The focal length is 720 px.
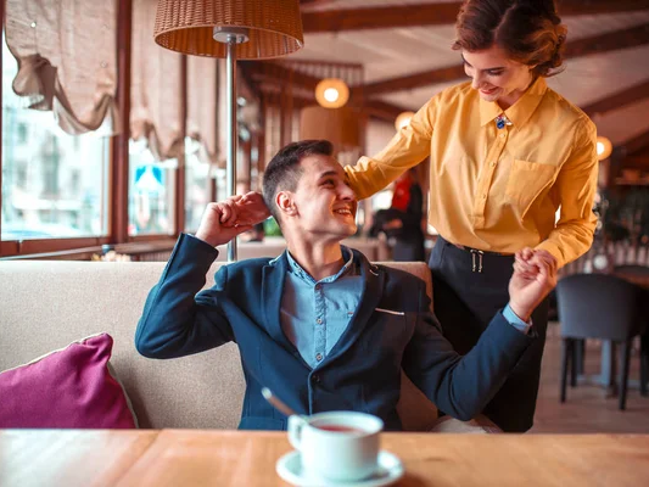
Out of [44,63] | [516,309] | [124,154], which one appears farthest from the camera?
[124,154]

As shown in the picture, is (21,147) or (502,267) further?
(21,147)

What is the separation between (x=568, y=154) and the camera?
6.11 feet

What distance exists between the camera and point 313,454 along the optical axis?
844 mm

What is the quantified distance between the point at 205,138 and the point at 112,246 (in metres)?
2.97

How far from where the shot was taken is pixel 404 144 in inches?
81.2

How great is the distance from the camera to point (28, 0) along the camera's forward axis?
2.95 m

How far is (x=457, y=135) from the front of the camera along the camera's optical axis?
6.45 ft

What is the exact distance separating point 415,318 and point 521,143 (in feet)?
1.87

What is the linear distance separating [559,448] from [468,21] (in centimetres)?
109

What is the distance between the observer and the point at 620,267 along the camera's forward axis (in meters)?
5.86

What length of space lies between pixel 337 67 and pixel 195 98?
171 inches

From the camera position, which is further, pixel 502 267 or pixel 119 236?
pixel 119 236

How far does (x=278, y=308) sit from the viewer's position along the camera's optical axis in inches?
64.2

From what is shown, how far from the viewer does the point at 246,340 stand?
1650mm

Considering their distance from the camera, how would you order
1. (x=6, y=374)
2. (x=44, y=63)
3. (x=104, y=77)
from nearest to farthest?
(x=6, y=374), (x=44, y=63), (x=104, y=77)

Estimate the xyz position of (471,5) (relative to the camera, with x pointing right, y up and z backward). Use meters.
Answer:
(0.36, 0.58, -1.75)

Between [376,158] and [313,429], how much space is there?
1313 millimetres

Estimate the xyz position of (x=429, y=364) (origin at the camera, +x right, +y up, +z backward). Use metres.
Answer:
(0.24, -0.28, -1.66)

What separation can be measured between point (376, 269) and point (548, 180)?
520 mm

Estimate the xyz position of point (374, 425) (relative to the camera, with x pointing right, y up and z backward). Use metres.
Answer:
(0.06, -0.22, -0.88)

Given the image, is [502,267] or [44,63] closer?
[502,267]

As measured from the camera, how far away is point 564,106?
1.91 meters
